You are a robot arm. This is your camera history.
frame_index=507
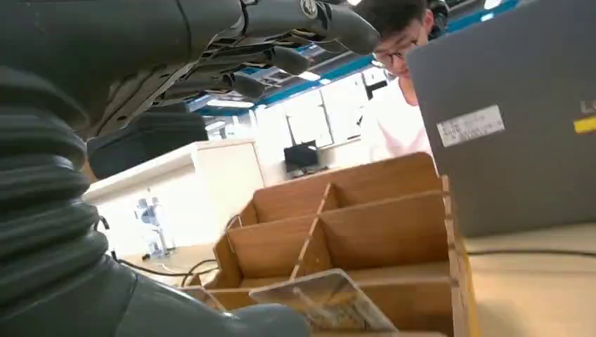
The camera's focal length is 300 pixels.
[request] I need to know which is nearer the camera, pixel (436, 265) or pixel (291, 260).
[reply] Pixel (436, 265) is closest.
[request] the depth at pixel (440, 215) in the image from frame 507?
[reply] Around 24.4cm.
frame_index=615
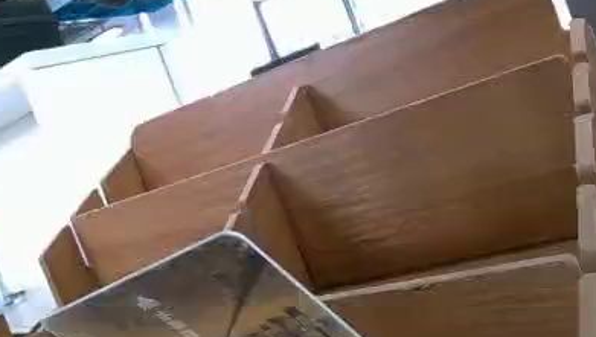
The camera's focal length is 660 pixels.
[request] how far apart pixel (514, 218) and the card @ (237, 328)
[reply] About 13.2cm, straight-line.
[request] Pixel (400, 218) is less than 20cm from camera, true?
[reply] No.
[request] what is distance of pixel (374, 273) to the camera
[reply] The depth is 25.3cm.
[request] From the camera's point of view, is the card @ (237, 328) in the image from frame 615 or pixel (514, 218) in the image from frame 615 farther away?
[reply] Pixel (514, 218) in the image from frame 615 is further away.
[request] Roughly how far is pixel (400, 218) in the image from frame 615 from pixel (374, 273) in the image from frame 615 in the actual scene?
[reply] Best guess: 2.6cm.
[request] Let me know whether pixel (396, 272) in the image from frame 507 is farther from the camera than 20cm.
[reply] Yes.
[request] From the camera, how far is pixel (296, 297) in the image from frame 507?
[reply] I'd say 15.8cm.
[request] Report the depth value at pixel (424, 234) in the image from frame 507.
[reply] About 25.3cm from the camera.
